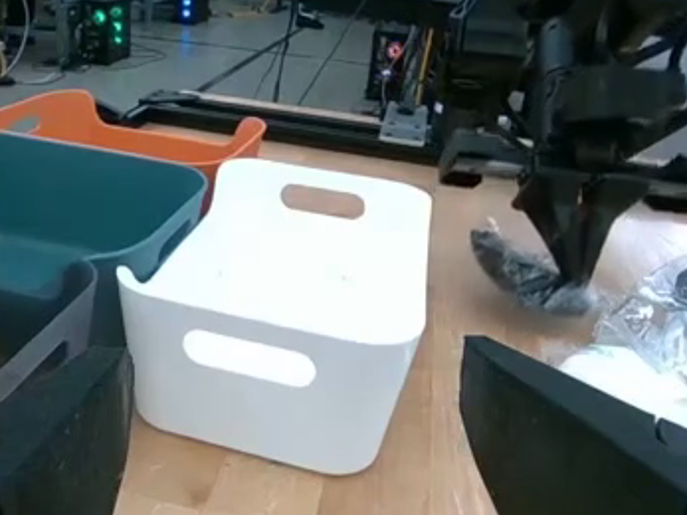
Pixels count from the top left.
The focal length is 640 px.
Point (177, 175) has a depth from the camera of 413 mm.
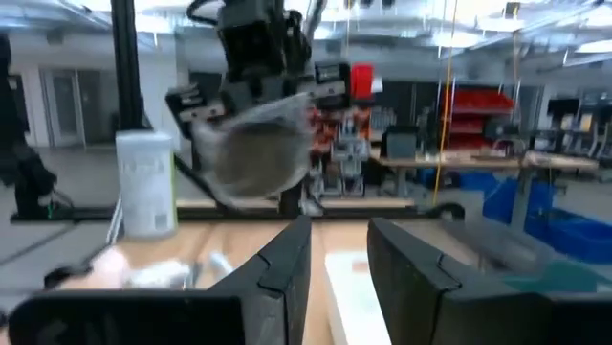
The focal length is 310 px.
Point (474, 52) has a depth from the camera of 4898 mm.
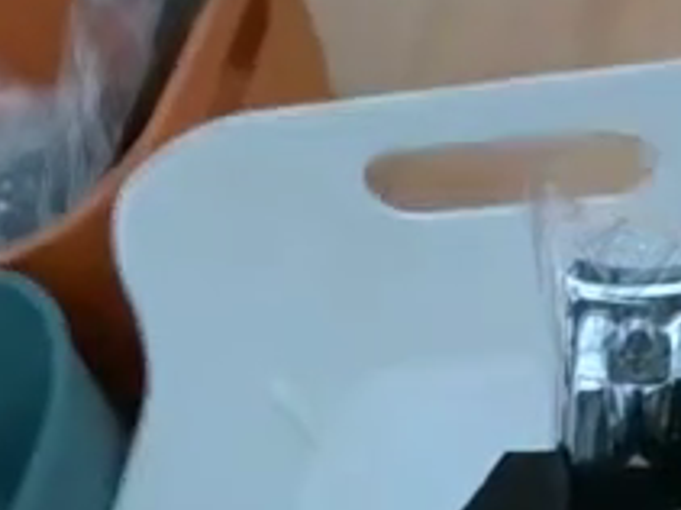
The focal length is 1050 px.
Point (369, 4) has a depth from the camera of 352 mm.
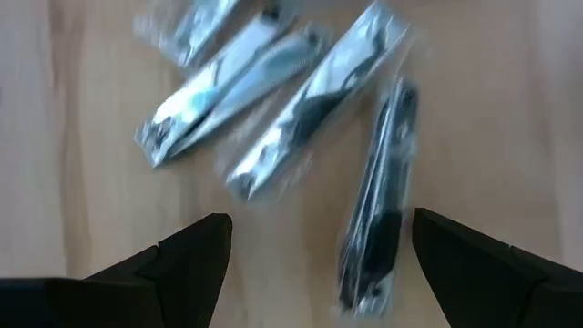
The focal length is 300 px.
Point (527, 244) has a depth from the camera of 106 mm.
